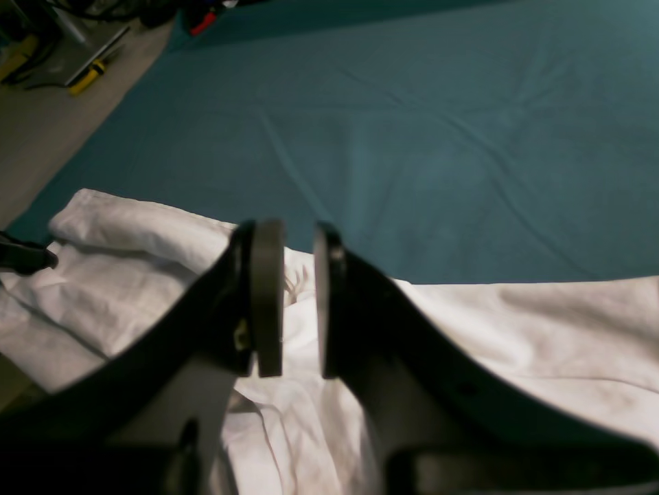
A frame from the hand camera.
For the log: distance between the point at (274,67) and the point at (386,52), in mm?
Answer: 154 mm
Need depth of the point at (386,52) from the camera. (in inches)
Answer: 17.9 in
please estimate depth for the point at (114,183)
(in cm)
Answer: 49.2 cm
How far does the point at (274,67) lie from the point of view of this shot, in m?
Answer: 0.511 m
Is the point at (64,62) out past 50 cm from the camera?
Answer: Yes
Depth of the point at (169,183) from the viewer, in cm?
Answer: 45.2 cm
